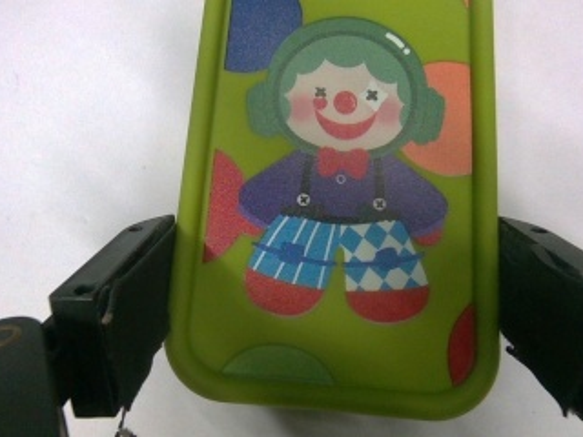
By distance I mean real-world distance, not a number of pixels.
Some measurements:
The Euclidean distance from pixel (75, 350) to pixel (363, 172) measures 6.2 cm.
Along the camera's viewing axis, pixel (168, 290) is 8.4 cm out.
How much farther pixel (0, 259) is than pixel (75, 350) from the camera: 6.4 cm.
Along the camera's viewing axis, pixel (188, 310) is 8.4 cm out.
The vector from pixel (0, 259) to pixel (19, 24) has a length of 8.4 cm.
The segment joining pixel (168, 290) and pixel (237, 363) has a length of 2.1 cm.
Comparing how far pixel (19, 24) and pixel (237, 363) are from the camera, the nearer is pixel (237, 363).
